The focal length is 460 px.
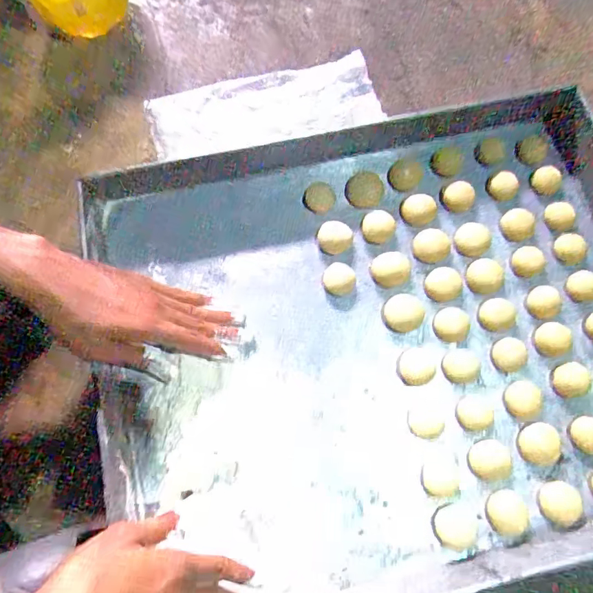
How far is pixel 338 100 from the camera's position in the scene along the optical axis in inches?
20.55

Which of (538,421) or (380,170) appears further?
(380,170)

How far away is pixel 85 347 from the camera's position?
36.7cm

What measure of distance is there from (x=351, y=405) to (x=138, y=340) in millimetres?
202

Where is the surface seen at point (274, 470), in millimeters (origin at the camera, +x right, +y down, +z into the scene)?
(-20, 157, 416)

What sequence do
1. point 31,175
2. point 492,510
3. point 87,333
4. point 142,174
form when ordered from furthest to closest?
point 31,175, point 142,174, point 492,510, point 87,333

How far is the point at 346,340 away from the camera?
1.479ft

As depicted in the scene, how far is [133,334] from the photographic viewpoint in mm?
370

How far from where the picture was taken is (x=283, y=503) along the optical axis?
0.409 metres

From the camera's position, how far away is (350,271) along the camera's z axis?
46.5 centimetres

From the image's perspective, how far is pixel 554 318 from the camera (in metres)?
0.446

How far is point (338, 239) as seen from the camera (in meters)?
0.468

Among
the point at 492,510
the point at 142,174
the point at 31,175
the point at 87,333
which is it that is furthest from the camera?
the point at 31,175

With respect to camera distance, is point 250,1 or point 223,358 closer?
point 223,358

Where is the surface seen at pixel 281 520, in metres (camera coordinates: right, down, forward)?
(-0.014, 0.196, 0.404)

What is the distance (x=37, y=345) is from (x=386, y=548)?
33.2 cm

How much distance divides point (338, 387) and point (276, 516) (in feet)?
0.412

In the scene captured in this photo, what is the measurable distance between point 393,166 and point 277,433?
0.299 meters

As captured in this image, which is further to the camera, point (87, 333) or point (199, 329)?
point (199, 329)

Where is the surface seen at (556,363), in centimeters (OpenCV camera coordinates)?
(24.8, 6.4, 43.9)

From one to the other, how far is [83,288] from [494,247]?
1.257 ft

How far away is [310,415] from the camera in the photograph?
0.431 m

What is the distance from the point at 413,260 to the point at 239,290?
177 millimetres
